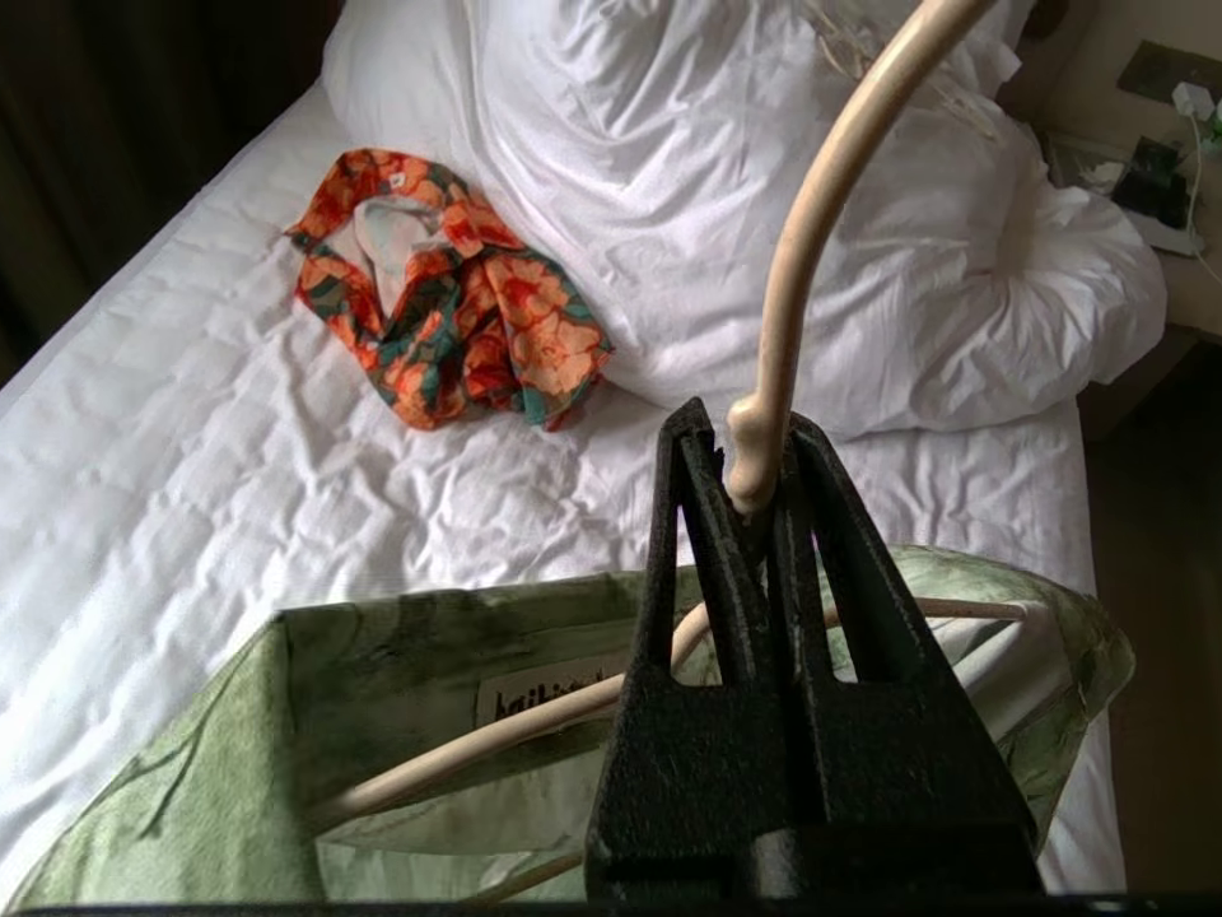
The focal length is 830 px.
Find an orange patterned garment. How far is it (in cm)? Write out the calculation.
Location: (446, 293)
Opposite edges: (370, 383), (512, 230)
Size in the image = √((512 - 370)² + (383 - 230)²) = 209 px
True size ≈ 23.4 cm
Distance = focal length × true size / size in the image = 830 × 23.4 / 209 = 92.9 cm
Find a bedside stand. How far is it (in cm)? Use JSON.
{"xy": [1216, 279], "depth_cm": 146.3}
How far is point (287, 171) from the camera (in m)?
1.081
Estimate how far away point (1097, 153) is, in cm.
156.4
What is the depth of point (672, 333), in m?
0.892
